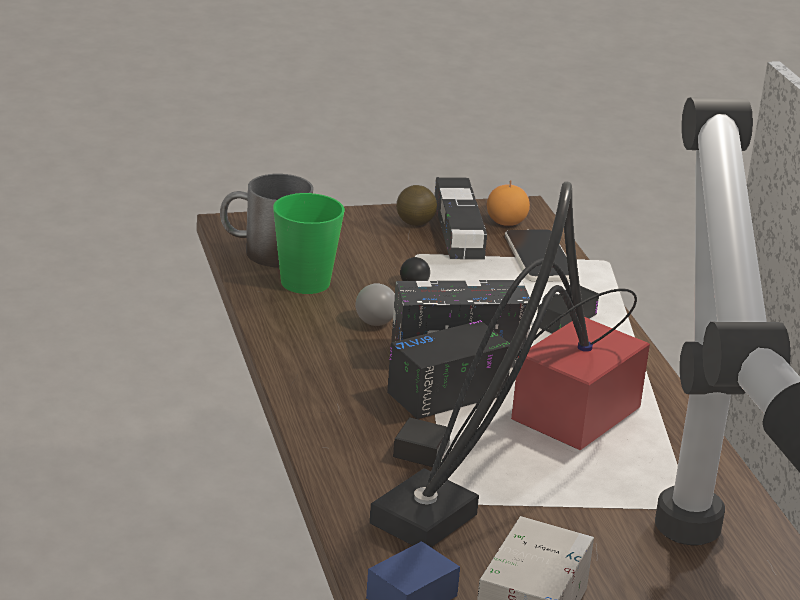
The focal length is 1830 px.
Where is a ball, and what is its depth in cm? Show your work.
Pixel: (416, 205)
Endpoints: (402, 219), (430, 191)
Size in the image = sqrt((430 - 402)**2 + (219 - 191)**2) = 40 px
True size ~ 5.5 cm
Depth = focal length * true size / size in the image = 1830 * 5.5 / 40 = 251.6 cm
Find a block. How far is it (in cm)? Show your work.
Pixel: (419, 441)
Endpoints: (397, 436), (439, 446)
Size in the image = sqrt((439 - 397)**2 + (446 - 436)**2) = 43 px
True size ~ 4.8 cm
Depth = focal length * true size / size in the image = 1830 * 4.8 / 43 = 204.3 cm
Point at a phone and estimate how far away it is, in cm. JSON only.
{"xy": [535, 249], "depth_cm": 249.6}
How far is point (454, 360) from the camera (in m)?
2.094
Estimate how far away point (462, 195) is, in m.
2.564
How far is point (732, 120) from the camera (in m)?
1.826
